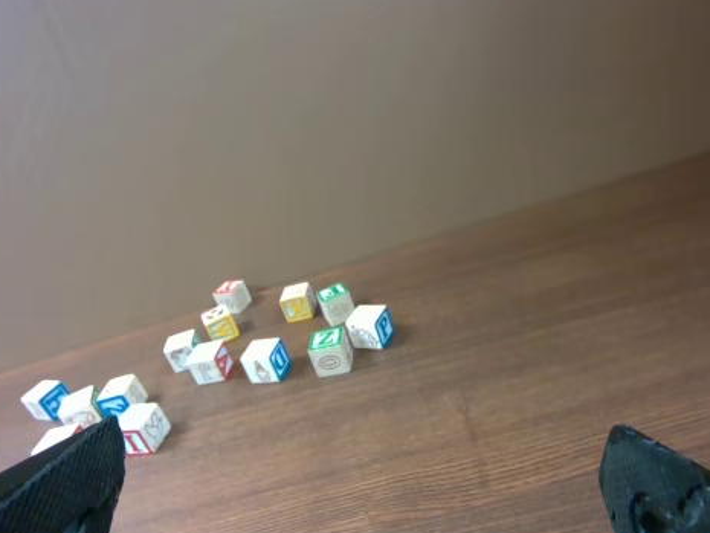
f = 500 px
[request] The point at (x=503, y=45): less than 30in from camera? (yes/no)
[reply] Yes.
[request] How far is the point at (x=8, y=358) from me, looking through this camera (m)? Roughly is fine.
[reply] Close to 0.67m.
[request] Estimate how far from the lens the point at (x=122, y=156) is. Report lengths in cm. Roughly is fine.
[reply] Somewhere near 57cm.
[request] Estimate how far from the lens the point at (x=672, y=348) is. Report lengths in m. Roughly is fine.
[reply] The camera is 0.34m from the point at (x=672, y=348).
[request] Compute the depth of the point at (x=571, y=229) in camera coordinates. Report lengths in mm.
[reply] The point at (x=571, y=229) sits about 542mm away.
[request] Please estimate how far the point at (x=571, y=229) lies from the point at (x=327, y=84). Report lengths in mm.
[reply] About 316mm.
